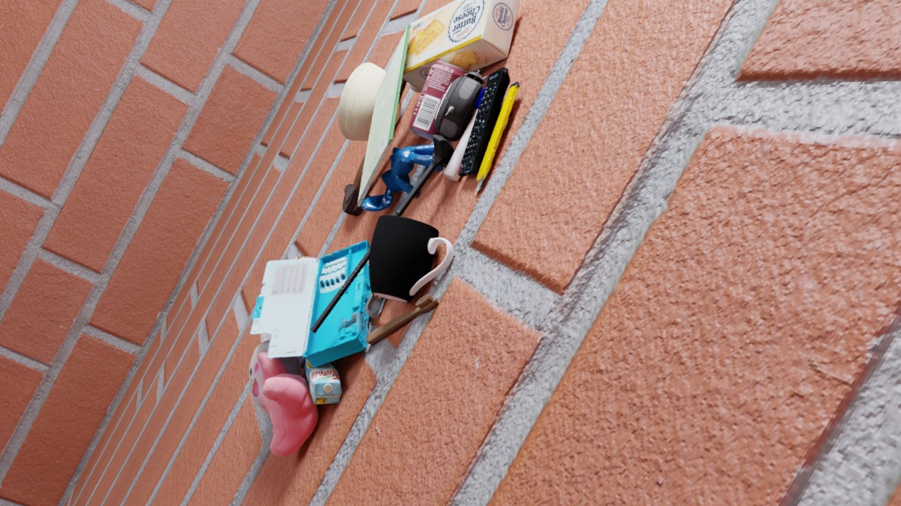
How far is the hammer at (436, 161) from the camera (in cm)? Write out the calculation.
Edge pixels: (441, 136), (315, 332)
Actual span parallel to the image plane ≈ 32.4 cm
Span in pixels = √((441 - 315)² + (332 - 136)²) = 233 px
Focal length ≈ 750 px
Depth = focal length × actual span / span in pixels = 750 × 32.4 / 233 = 104.3 cm
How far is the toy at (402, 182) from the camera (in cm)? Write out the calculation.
Edge pixels: (422, 144), (373, 211)
Actual span parallel to the image plane ≈ 12.9 cm
Span in pixels = √((422 - 373)² + (211 - 144)²) = 83 px
Depth = focal length × actual span / span in pixels = 750 × 12.9 / 83 = 116.6 cm
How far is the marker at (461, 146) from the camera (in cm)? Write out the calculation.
Edge pixels: (472, 117), (456, 181)
Actual span parallel to the image plane ≈ 9.2 cm
Span in pixels = √((472 - 456)² + (181 - 117)²) = 66 px
Depth = focal length × actual span / span in pixels = 750 × 9.2 / 66 = 104.5 cm
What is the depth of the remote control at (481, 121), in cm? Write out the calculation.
Edge pixels: (502, 68), (466, 175)
Actual span parallel to the image plane ≈ 15.3 cm
Span in pixels = √((502 - 466)² + (175 - 68)²) = 113 px
Depth = focal length × actual span / span in pixels = 750 × 15.3 / 113 = 101.5 cm
